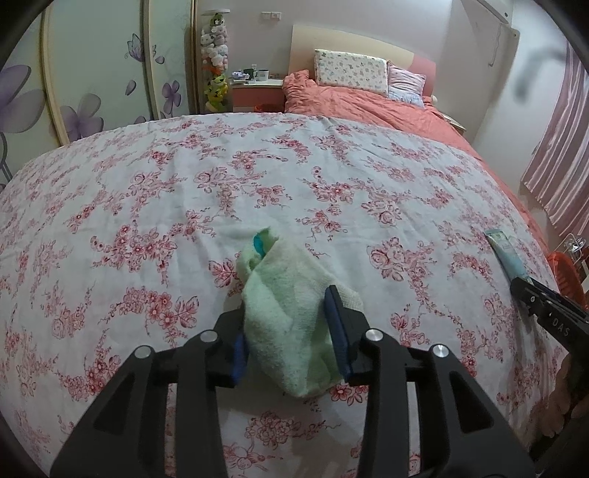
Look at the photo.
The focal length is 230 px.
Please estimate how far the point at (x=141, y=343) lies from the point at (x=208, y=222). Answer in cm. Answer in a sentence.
The distance is about 10.0 cm.
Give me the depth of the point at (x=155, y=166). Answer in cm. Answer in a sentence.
It's about 20.7 cm away.
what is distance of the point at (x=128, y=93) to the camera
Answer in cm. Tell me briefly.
Depth: 77.4 cm.
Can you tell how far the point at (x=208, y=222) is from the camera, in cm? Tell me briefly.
16.4 cm.
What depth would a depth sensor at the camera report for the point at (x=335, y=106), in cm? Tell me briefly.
Somewhere near 116.7 cm.
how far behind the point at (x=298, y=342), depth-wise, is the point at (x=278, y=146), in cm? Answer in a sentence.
The point at (x=278, y=146) sits 15.0 cm further back.
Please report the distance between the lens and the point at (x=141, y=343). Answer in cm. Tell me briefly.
Maybe 10.0 cm.
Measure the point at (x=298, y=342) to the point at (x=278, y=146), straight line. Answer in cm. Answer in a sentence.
My estimate is 21.8 cm.
